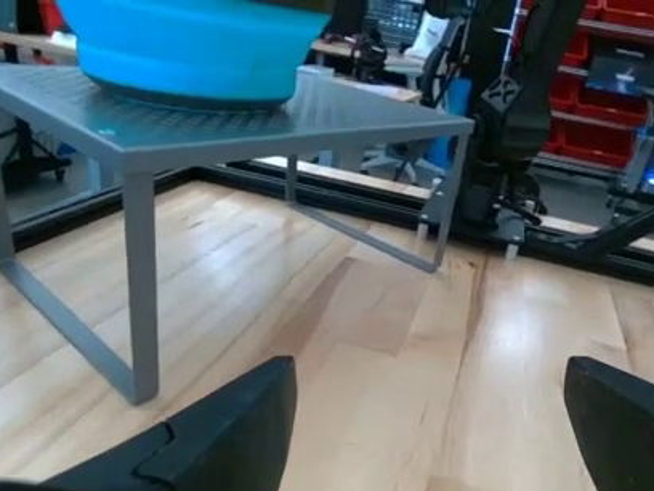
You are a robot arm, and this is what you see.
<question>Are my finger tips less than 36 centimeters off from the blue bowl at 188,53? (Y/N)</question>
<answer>Y</answer>
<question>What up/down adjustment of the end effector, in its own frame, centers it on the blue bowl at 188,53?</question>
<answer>8.3 centimeters up</answer>
